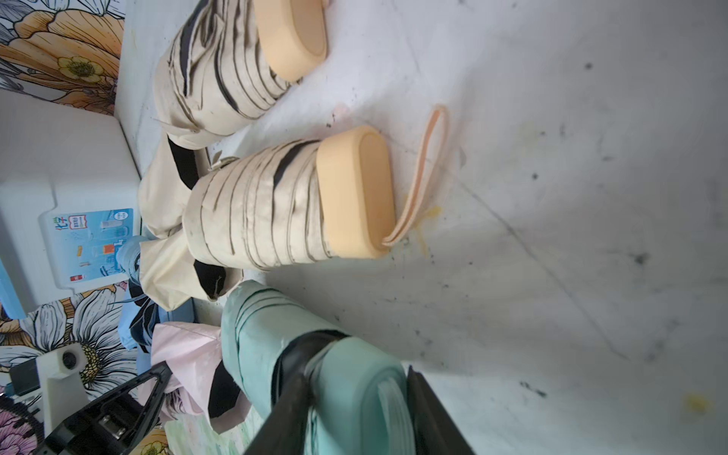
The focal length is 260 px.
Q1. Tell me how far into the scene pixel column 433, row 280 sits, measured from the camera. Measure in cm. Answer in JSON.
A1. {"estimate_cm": 12.2}

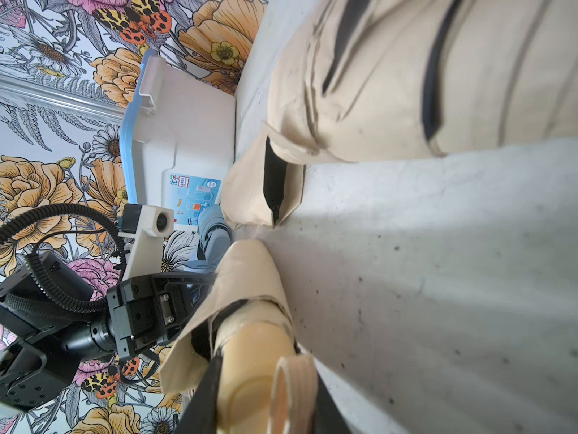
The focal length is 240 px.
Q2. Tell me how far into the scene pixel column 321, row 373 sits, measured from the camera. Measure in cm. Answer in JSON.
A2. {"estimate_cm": 13.5}

